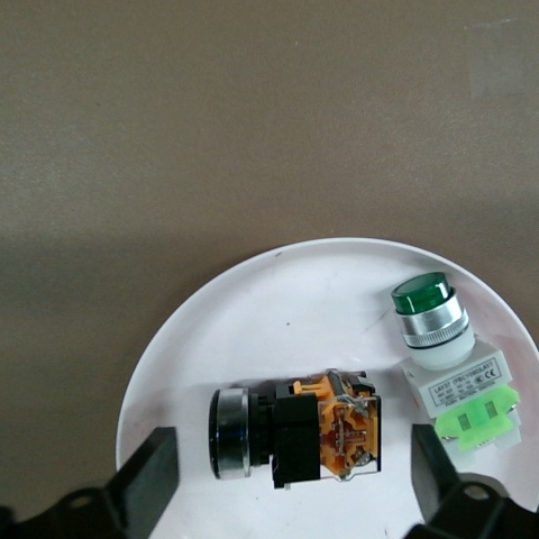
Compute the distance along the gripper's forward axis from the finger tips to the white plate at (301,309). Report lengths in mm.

28 mm

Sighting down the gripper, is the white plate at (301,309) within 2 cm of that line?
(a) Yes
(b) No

(b) No

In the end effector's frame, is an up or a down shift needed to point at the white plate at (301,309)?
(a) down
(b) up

(b) up

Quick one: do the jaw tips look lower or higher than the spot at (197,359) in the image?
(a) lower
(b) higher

(a) lower

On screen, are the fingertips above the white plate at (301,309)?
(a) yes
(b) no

(b) no

